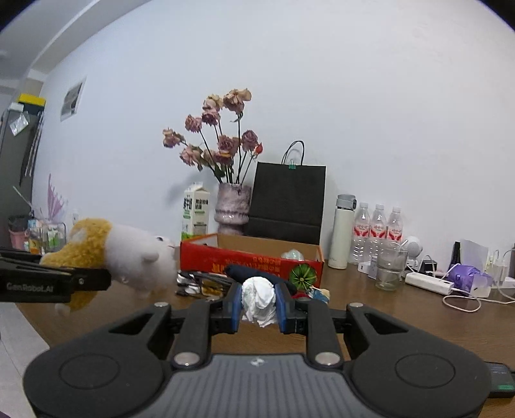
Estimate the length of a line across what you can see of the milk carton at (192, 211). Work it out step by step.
Real size ≈ 9.3 cm
Endpoints: (183, 211), (209, 212)
Size in pixels = √((209 − 183)² + (212 − 211)²) = 26 px
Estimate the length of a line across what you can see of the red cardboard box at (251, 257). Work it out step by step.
Real size ≈ 32.3 cm
Endpoints: (180, 248), (322, 266)
Size in pixels = √((322 − 180)² + (266 − 248)²) = 143 px
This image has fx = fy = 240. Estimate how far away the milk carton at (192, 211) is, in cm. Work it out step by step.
Depth = focal length × real size / size in pixels = 240 × 9.3 / 26 = 85.8 cm
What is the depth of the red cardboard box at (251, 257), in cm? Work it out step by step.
Depth = focal length × real size / size in pixels = 240 × 32.3 / 143 = 54.2 cm
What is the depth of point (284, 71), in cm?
86.6
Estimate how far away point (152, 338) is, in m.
0.065
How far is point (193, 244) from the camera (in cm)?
53.6
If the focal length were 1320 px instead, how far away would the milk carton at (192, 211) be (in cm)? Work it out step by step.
Depth = focal length × real size / size in pixels = 1320 × 9.3 / 26 = 472.2 cm
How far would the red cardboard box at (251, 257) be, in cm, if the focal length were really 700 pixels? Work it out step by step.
Depth = focal length × real size / size in pixels = 700 × 32.3 / 143 = 158.1 cm
